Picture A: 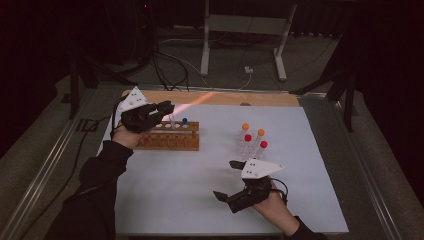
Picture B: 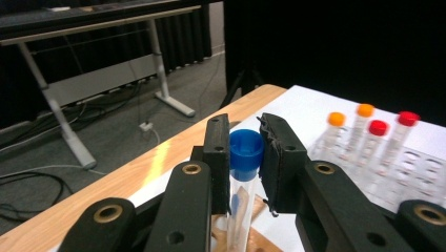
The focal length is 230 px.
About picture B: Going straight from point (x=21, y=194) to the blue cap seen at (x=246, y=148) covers 60.3 in.
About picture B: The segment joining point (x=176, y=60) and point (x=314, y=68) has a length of 63.5 in.
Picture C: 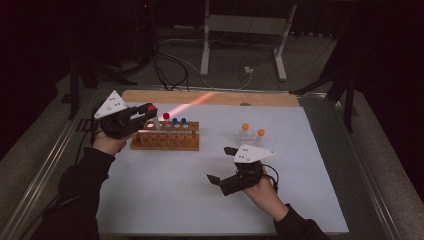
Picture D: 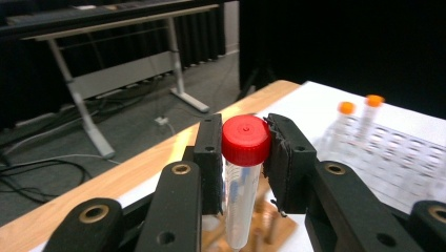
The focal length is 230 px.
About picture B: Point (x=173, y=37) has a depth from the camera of 88.2 in.
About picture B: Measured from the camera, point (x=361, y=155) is 12.5 in away.
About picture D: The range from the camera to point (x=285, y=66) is 56.4 in.
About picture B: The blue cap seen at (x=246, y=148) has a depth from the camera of 3.8 in.
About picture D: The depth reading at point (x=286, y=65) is 56.1 in.
